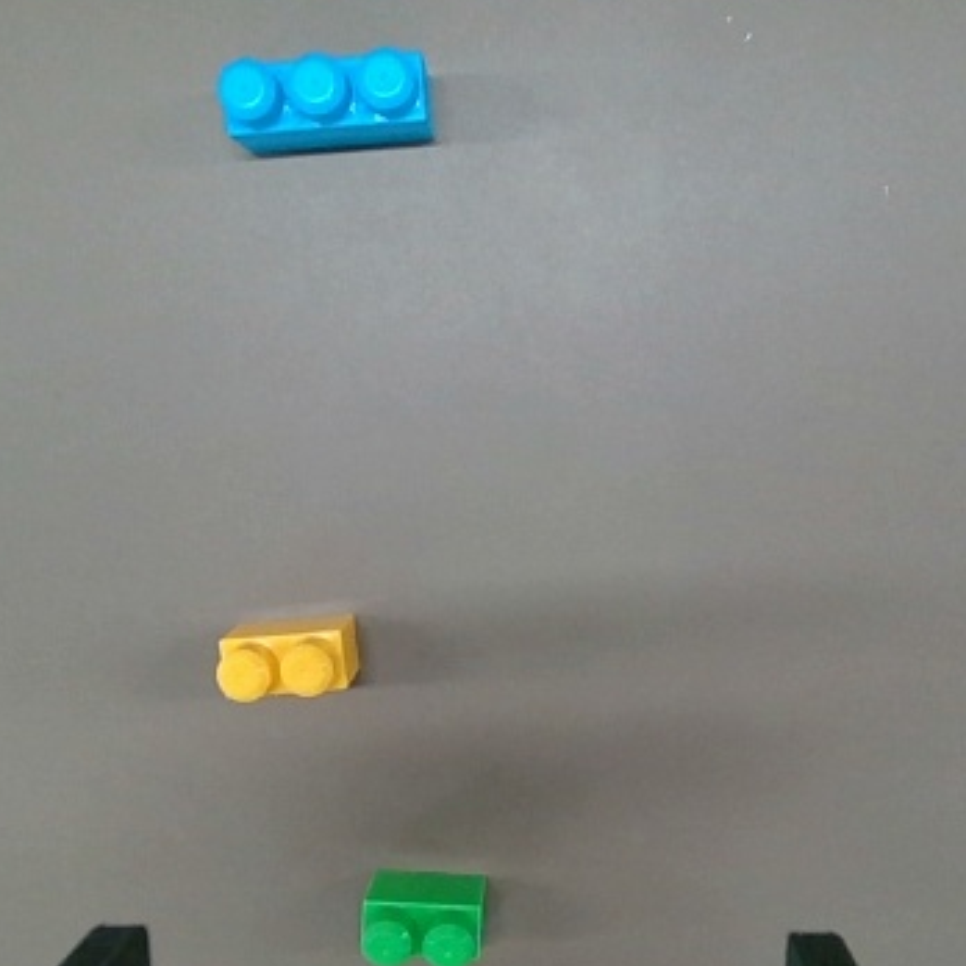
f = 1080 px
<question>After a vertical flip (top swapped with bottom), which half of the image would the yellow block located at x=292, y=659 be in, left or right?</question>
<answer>Left.</answer>
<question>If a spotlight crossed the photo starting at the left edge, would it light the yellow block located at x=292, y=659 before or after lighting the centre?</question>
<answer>Before.</answer>
